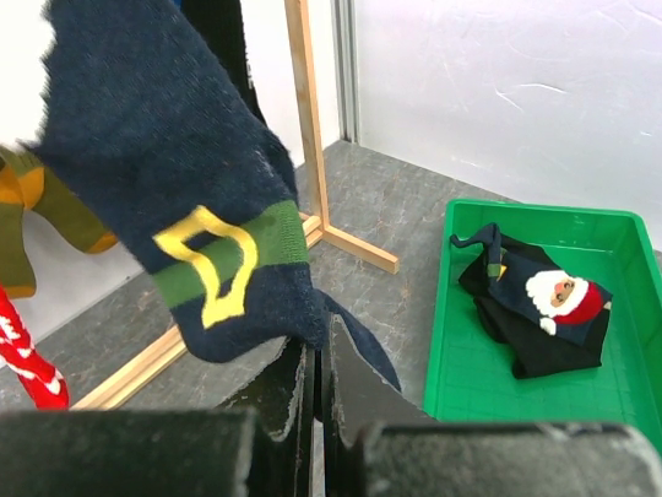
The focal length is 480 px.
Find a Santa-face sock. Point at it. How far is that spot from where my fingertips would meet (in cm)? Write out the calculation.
Where the fingertips would meet: at (320, 327), depth ≈ 14.9 cm
Santa-face sock: at (543, 351), depth ≈ 52.1 cm
Forward = object depth - fingertip depth = 52.1 - 14.9 = 37.2 cm
Right of the fingertips ≈ 23.9 cm
Down from the fingertips ≈ 7.4 cm
Distance = sqrt(forward^2 + right^2 + down^2) = sqrt(37.2^2 + 23.9^2 + 7.4^2) = 44.8 cm
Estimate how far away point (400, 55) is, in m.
0.803
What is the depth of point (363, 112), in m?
0.928
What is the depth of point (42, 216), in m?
0.528
